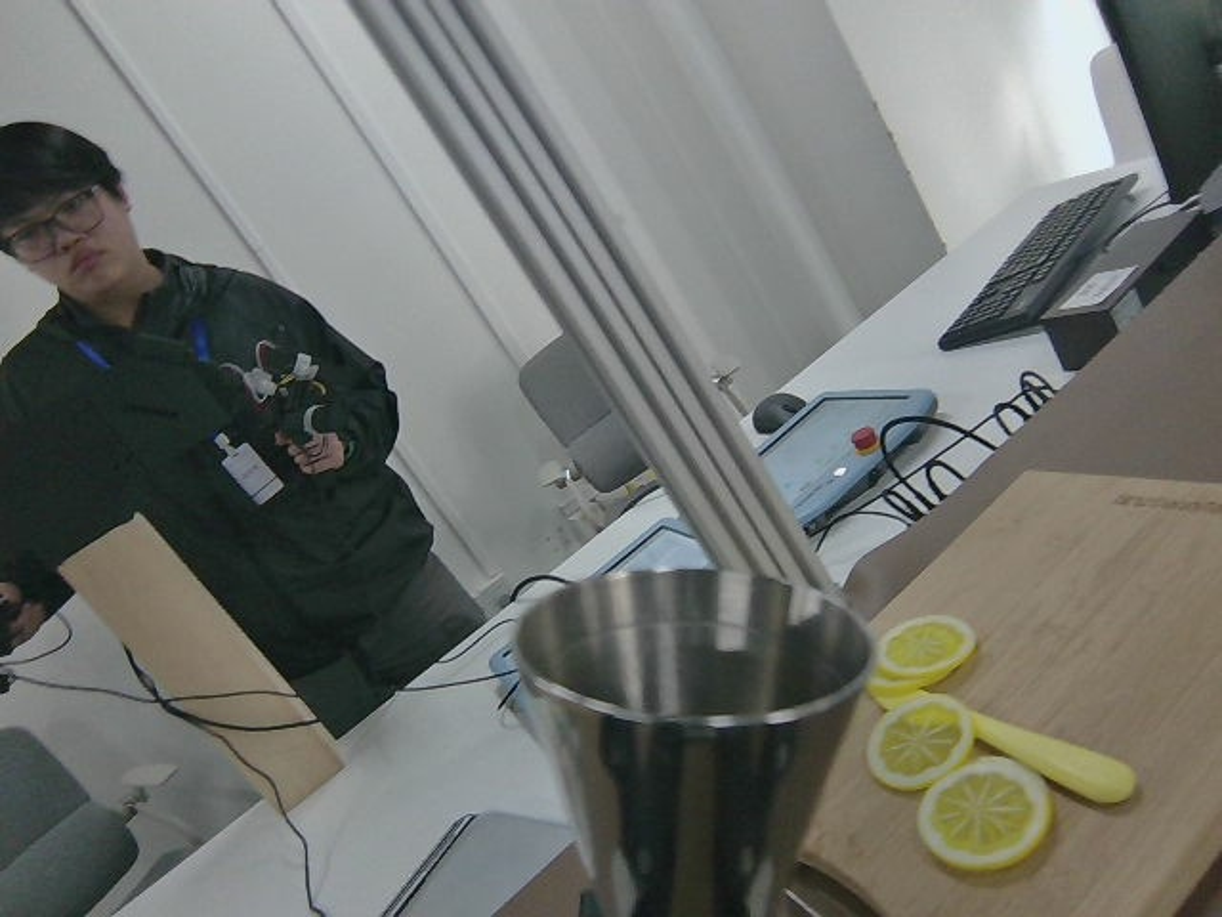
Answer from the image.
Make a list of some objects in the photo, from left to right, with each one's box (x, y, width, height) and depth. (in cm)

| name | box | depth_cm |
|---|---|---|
| gray office chair | [0, 728, 185, 189] | 185.7 |
| wooden board | [59, 514, 283, 294] | 102.9 |
| black computer mouse | [752, 392, 54, 42] | 131.3 |
| wooden cutting board | [802, 472, 420, 445] | 48.5 |
| lemon slice | [867, 695, 107, 96] | 45.3 |
| yellow knife | [871, 690, 265, 114] | 38.3 |
| lemon slice | [878, 615, 98, 69] | 51.4 |
| lemon slice | [918, 757, 134, 114] | 39.6 |
| black keyboard | [938, 174, 200, 176] | 119.4 |
| black box | [1041, 212, 171, 159] | 94.5 |
| black monitor | [1098, 0, 124, 203] | 86.1 |

